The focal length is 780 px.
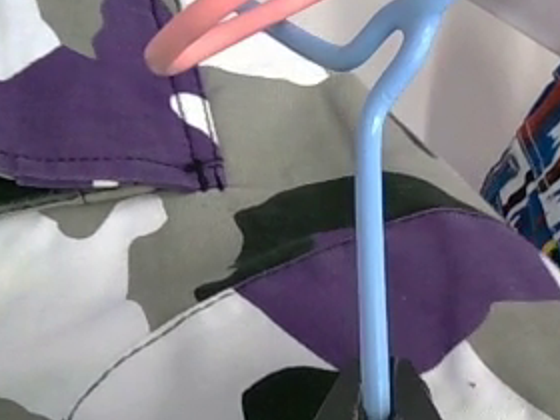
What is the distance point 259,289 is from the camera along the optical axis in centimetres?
20.0

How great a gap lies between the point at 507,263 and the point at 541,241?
0.257 metres

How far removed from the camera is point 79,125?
8.95 inches

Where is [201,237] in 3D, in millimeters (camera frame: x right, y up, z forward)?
(-21, -8, 215)

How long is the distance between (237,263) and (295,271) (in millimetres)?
16

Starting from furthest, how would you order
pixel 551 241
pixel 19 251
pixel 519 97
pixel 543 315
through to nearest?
1. pixel 519 97
2. pixel 551 241
3. pixel 19 251
4. pixel 543 315

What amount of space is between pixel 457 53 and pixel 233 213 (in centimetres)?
46.6

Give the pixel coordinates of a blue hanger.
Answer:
(373, 197)

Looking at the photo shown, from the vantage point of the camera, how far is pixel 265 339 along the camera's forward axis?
0.624ft

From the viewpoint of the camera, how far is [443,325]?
174 mm

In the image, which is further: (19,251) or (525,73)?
(525,73)

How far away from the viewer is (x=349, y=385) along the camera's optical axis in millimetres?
125

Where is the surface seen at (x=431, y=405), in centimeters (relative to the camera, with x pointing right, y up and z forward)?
(2.3, -2.9, 11.4)

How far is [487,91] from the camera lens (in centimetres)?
63.8

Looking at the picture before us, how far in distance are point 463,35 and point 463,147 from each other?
110mm

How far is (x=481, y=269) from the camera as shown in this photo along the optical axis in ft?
0.612

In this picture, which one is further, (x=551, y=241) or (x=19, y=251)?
(x=551, y=241)

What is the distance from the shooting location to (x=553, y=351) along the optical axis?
0.169 metres
